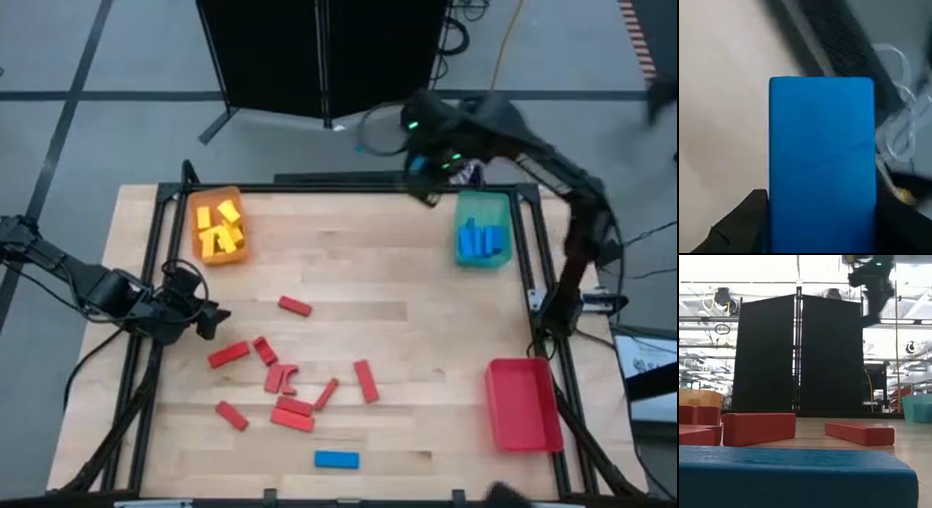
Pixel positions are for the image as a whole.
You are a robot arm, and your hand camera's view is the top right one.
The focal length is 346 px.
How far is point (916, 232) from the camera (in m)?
0.07
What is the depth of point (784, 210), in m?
0.09
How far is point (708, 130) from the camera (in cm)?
36.3
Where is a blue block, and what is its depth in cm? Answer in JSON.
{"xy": [822, 184], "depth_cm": 8.8}
